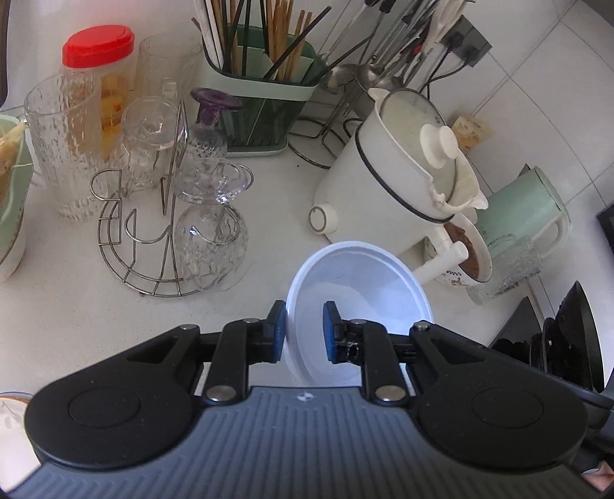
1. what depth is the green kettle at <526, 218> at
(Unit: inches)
18.8 inches
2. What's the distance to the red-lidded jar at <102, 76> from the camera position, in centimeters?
20.5 centimeters
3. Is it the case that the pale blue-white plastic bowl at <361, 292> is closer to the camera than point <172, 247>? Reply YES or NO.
YES
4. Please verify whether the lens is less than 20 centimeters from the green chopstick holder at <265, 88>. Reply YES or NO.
NO
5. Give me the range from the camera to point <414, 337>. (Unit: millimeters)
93 millimeters
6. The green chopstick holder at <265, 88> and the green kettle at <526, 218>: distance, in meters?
0.559 meters
